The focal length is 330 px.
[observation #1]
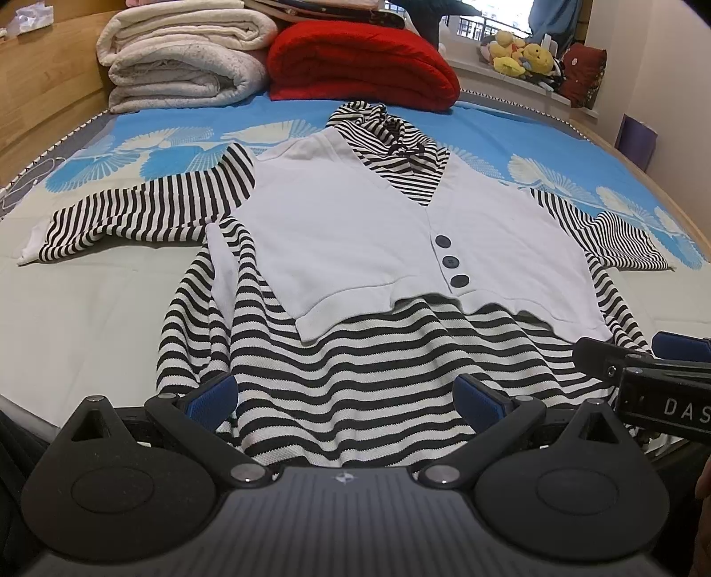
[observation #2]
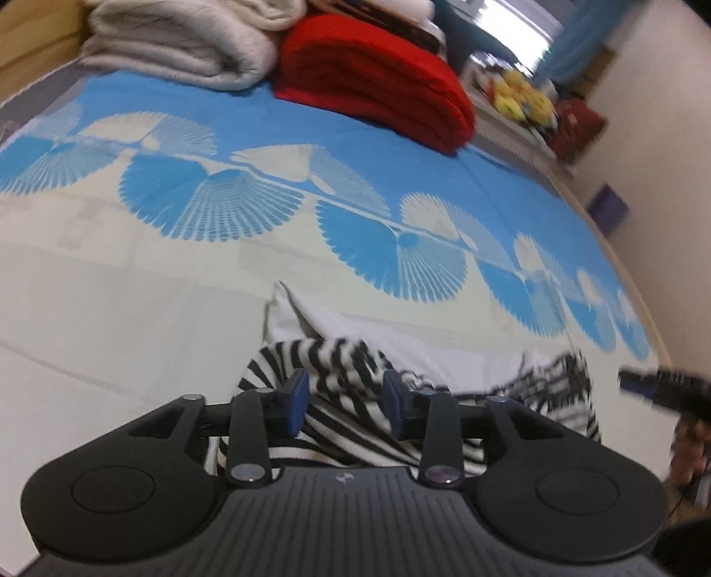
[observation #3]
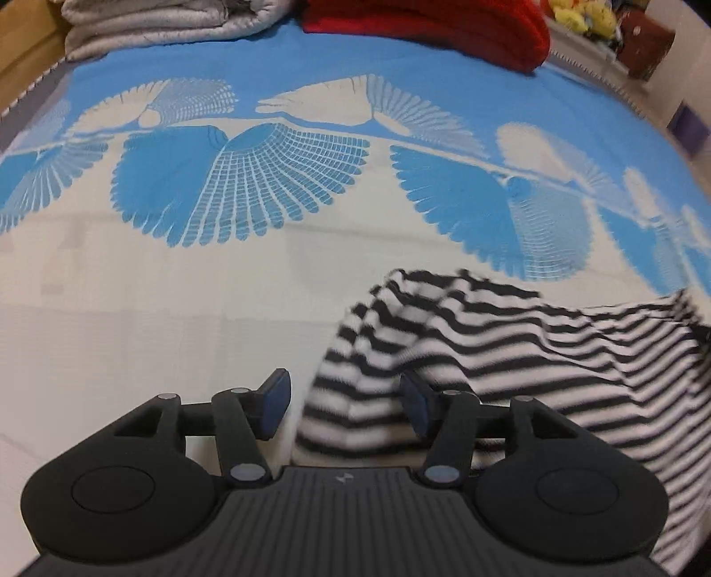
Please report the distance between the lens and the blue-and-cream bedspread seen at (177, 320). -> 8.0 inches
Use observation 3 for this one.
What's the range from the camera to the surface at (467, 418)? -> 3.3 inches
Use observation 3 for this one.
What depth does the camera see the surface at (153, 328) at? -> 7.8 inches
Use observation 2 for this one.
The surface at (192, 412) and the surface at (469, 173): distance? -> 37.7 inches
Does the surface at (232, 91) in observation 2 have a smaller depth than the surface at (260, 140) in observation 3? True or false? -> false
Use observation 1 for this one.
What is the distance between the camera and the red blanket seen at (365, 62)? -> 29.4 inches
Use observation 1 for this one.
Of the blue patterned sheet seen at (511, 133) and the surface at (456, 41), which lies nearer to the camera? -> the blue patterned sheet seen at (511, 133)
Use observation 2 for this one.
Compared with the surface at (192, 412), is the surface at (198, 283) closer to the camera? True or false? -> false
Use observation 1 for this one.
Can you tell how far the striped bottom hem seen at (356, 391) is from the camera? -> 9.0 inches
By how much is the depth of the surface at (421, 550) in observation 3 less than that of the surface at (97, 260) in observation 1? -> 10.9 inches
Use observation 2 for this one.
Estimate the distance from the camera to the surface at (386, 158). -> 27.0 inches
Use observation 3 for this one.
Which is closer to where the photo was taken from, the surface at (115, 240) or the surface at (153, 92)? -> the surface at (115, 240)
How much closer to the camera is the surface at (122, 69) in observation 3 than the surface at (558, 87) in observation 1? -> 32.0 inches
